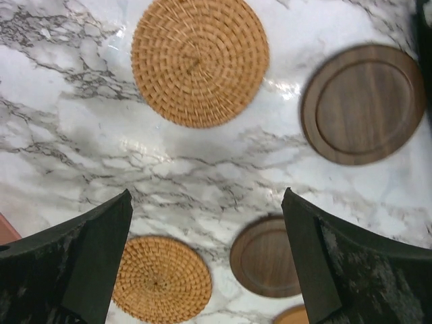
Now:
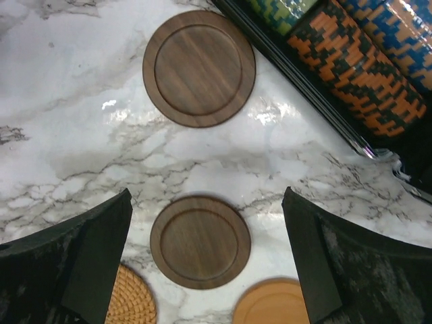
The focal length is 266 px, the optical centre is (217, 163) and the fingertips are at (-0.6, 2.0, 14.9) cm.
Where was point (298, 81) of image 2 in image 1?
out of view
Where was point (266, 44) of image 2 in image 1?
out of view
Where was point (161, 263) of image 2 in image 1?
[236, 263]
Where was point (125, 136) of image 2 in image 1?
[255, 140]
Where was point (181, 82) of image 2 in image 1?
[340, 113]
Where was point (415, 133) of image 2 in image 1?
out of view
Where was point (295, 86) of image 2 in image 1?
out of view
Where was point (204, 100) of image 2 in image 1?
[353, 138]
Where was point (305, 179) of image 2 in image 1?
[398, 237]
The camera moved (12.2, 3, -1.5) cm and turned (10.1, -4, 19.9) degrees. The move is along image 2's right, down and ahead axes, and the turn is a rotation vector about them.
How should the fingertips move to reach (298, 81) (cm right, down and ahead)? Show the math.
In image 1: out of view, so can't triangulate
Depth by eye: about 18.5 cm
Right of the camera = (x - centre x) * depth / focal length = (298 - 217) * 18.5 / 266 = 5.6 cm
Down from the camera = (y - centre y) * depth / focal length = (81 - 163) * 18.5 / 266 = -5.7 cm
From the fingertips = (right, down, depth) - fingertips = (5.6, -5.7, 18.5) - (-0.6, 2.0, 14.9) = (6.2, -7.7, 3.6) cm
Is that point where the fingertips would close? no
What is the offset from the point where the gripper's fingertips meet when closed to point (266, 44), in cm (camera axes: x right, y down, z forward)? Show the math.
In image 1: out of view, so can't triangulate
Depth by eye: about 17.7 cm
Right of the camera = (x - centre x) * depth / focal length = (266 - 217) * 17.7 / 266 = 3.3 cm
Down from the camera = (y - centre y) * depth / focal length = (44 - 163) * 17.7 / 266 = -7.9 cm
From the fingertips = (right, down, depth) - fingertips = (3.3, -7.9, 17.7) - (-0.6, 2.0, 14.9) = (3.9, -9.9, 2.8) cm
Is that point where the fingertips would close? no
